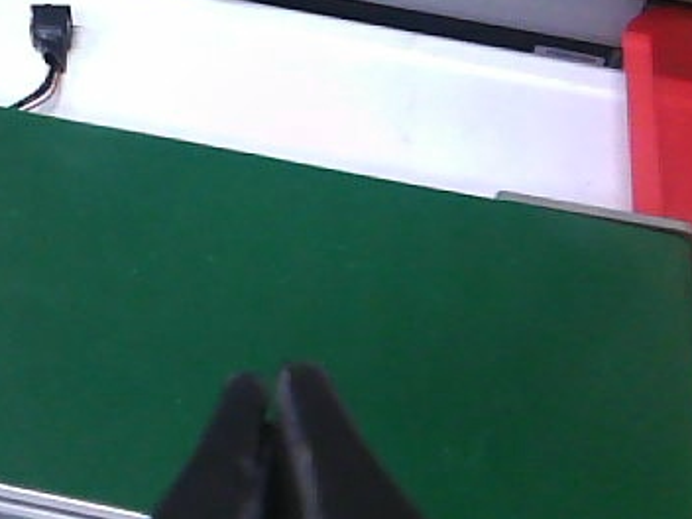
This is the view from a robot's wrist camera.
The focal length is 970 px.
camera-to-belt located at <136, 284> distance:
33 centimetres
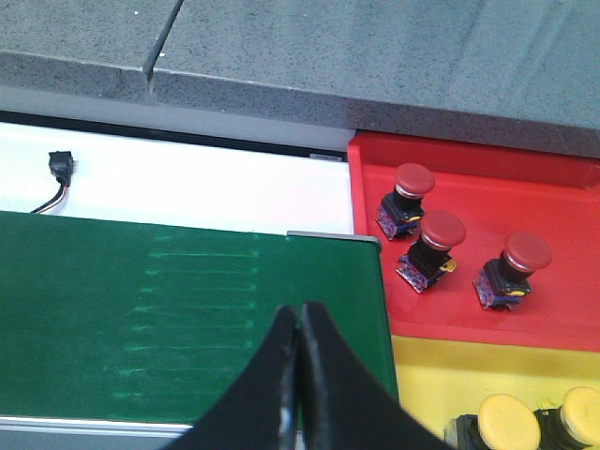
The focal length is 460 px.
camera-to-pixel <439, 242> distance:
38 centimetres
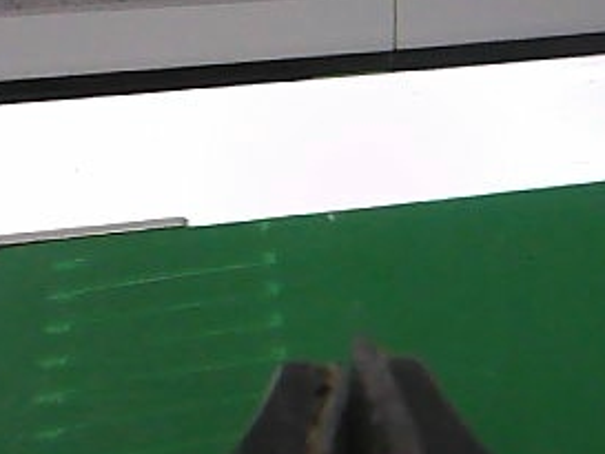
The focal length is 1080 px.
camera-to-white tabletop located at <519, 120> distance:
56 centimetres
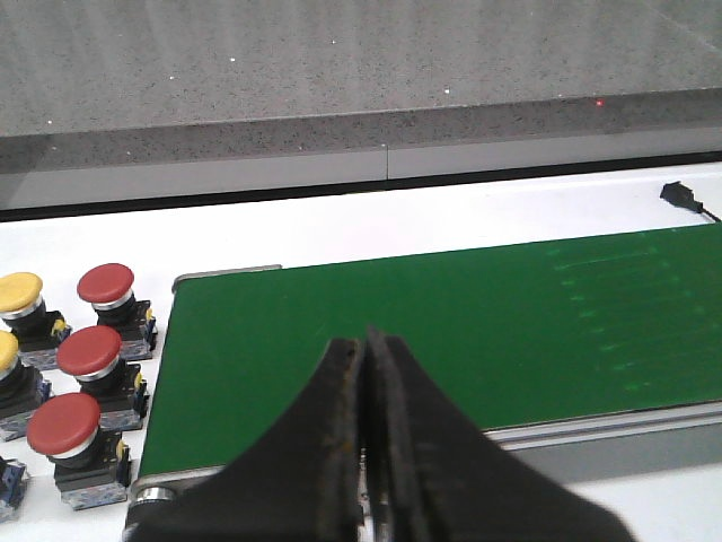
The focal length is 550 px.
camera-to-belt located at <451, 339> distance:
35 centimetres
